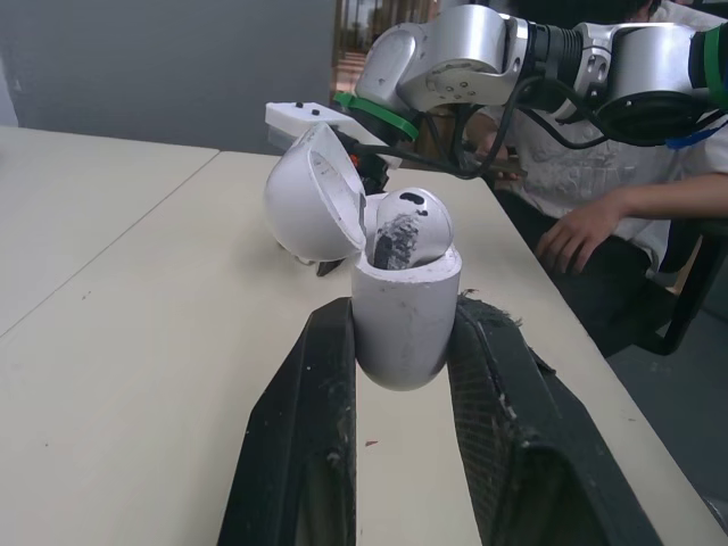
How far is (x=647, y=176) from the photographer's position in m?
0.897

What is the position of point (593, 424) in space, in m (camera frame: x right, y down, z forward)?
(0.032, 0.021, 0.062)

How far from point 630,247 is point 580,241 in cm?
21.5

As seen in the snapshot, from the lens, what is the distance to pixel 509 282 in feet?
1.292

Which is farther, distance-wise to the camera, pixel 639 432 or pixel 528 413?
pixel 639 432

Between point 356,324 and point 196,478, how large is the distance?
0.165m

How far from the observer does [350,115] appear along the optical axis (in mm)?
343

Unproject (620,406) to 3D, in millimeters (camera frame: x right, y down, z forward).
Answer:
(159, 82, 274)

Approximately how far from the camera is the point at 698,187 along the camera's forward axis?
776 millimetres

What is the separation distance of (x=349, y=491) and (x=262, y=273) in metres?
0.312

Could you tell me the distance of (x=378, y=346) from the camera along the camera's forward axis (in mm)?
82

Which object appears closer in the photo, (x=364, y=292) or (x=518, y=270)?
(x=364, y=292)

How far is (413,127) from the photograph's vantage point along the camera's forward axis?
1.134 ft

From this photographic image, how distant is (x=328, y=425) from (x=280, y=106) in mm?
307

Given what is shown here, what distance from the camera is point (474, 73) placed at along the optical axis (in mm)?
306

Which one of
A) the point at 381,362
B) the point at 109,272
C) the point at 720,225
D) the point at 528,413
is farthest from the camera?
the point at 720,225

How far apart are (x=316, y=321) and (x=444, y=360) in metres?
0.026

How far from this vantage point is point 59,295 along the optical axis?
0.312 meters

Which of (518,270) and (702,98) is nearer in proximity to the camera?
(702,98)

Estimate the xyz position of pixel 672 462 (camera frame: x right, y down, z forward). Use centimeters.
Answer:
(16.9, 10.3, 24.1)

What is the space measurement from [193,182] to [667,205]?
795mm

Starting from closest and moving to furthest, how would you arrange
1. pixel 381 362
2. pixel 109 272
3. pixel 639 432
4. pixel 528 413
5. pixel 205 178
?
pixel 528 413
pixel 381 362
pixel 639 432
pixel 109 272
pixel 205 178

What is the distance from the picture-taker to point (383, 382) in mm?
86
